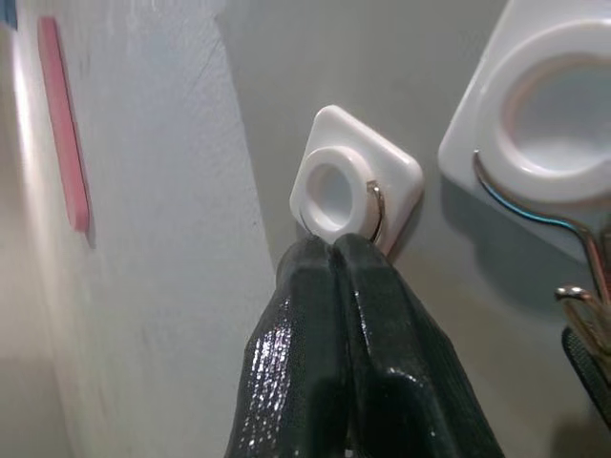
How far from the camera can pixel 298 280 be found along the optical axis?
71mm

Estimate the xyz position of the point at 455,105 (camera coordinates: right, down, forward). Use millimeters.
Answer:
(33, -26, 84)

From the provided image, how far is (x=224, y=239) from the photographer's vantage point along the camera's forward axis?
183 mm

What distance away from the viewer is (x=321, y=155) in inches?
4.28

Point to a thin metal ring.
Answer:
(381, 208)

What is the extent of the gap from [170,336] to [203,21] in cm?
19.5

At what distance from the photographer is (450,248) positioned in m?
0.09

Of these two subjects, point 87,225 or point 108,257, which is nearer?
point 108,257

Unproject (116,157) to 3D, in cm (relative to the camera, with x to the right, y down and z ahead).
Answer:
(-15.7, -5.5, 32.3)

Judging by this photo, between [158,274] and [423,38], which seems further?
[158,274]

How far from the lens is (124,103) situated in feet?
0.94

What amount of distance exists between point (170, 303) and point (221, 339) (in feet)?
0.24

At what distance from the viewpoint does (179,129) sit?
0.21m

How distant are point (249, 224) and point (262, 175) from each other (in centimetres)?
2.3

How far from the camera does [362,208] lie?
0.10m

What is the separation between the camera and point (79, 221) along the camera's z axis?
18.32 inches

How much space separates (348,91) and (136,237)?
0.804 ft

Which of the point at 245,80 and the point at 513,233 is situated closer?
the point at 513,233
